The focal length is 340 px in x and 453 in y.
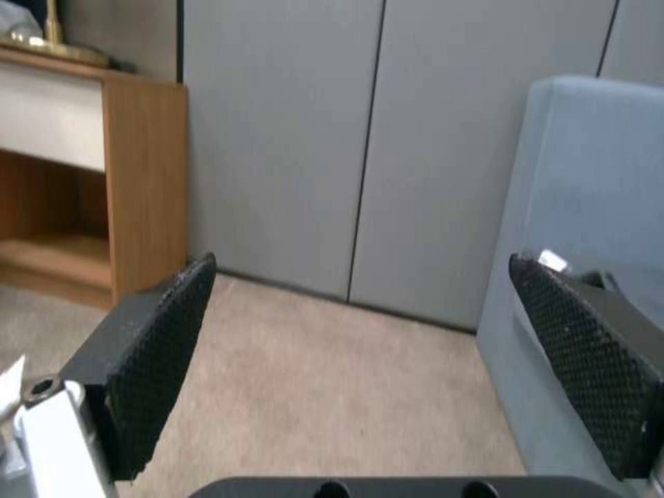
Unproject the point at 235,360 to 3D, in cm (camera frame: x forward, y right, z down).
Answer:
(77.0, -22.0, 19.2)

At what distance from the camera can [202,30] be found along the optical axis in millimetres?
956

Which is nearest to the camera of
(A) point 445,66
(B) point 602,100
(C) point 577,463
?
(C) point 577,463

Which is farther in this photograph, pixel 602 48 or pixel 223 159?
pixel 223 159

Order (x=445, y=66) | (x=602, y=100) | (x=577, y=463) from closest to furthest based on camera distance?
(x=577, y=463) < (x=602, y=100) < (x=445, y=66)

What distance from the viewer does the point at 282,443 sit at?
60.2 cm

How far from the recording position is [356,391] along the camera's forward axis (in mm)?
751

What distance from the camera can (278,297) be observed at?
1043 millimetres

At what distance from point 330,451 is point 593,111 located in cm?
75.1

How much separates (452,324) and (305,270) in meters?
0.480

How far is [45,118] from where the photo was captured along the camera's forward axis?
740 mm

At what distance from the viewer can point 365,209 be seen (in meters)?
1.005

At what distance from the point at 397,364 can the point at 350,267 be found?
0.285 m

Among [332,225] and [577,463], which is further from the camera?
[332,225]

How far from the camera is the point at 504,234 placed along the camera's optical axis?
87.3 cm

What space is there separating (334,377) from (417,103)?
0.582 metres

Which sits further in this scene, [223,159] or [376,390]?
[223,159]

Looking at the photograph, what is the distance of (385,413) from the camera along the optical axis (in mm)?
709

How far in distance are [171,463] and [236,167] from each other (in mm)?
673

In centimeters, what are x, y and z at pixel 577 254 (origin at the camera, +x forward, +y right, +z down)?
(74.0, 54.6, 1.1)

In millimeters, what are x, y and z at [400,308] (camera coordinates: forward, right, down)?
(1062, 218, 143)

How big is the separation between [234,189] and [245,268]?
198mm

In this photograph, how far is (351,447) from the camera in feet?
2.042
